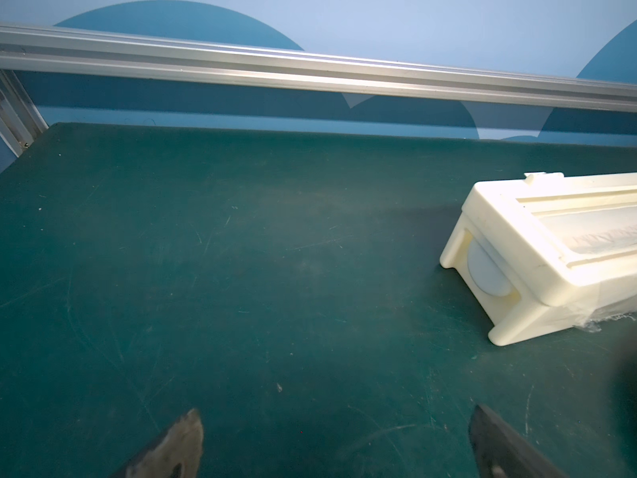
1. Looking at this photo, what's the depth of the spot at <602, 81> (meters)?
0.367 m
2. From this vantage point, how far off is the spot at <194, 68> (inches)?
12.5 in
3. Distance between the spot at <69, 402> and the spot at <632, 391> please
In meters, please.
0.357 m
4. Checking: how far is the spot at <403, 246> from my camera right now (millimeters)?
244 mm
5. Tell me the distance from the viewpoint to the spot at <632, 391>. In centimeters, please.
16.5 cm
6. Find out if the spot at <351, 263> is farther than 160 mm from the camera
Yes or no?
Yes
